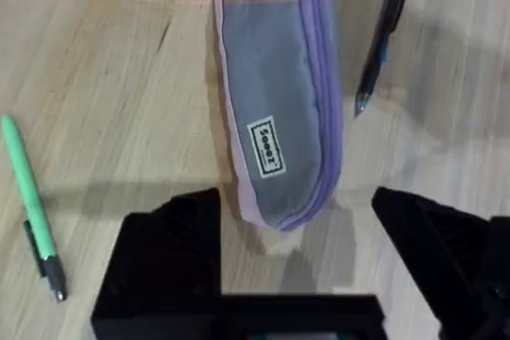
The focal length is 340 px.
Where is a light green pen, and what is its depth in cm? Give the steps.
Pixel: (38, 227)
Edge pixels: (3, 116), (60, 301)
Size in the image = √((60 − 3)² + (301 − 116)²) = 194 px
Real size ≈ 14.5 cm
Distance from the camera = focal length × real size ÷ size in the image = 340 × 14.5 ÷ 194 = 25.4 cm
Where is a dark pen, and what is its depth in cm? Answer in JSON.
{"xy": [374, 61], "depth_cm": 31.6}
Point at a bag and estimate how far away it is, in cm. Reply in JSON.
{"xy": [275, 32], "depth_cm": 22.2}
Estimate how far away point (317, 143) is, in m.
0.202
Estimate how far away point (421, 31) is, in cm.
33.5
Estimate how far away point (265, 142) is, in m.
0.234
